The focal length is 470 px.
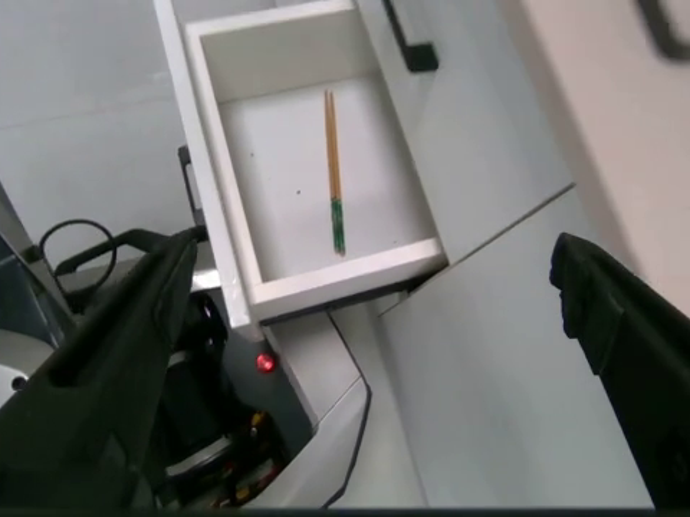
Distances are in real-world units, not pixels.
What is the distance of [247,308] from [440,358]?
229 millimetres

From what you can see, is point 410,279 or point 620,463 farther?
point 410,279

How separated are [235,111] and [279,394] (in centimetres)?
41.1

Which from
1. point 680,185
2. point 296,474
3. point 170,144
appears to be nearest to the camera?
point 680,185

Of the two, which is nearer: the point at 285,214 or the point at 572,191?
the point at 572,191

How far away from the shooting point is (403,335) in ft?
2.186

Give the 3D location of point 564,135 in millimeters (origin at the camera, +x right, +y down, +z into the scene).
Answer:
(100, -56, 214)

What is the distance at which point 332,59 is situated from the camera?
2.050 feet

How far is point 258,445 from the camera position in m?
0.768

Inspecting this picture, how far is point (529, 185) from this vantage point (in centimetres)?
27.8

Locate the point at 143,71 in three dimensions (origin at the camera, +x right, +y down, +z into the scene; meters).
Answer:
(-0.461, -0.425, 1.054)

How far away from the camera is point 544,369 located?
30.8 cm

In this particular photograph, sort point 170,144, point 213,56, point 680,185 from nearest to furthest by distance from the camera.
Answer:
1. point 680,185
2. point 213,56
3. point 170,144

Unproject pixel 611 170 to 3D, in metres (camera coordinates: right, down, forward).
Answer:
(0.115, -0.038, 0.203)

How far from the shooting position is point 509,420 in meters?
0.381

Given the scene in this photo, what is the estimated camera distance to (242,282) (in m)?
0.434

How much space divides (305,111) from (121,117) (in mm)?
593

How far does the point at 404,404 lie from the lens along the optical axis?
2.546 feet

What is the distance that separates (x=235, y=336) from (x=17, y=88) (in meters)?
0.842

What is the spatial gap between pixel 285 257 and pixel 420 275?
0.174 m

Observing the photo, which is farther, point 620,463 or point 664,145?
point 620,463

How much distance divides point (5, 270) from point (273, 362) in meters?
0.458

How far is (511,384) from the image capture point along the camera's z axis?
36.5cm
